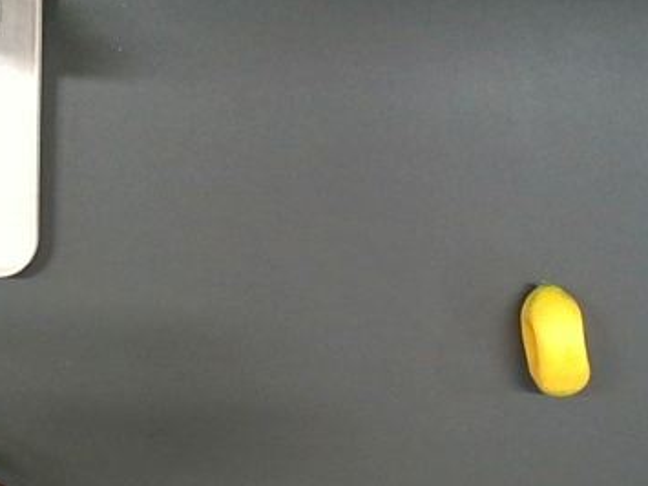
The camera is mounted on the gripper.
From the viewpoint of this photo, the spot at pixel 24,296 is 57.6 cm away.
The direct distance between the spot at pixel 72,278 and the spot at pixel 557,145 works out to 39.5 cm.
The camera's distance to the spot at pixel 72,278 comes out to 57.1 cm.
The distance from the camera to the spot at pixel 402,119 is 54.0 cm.
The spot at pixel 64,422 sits 58.8 cm from the camera.
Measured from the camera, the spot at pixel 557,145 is 53.6 cm away.
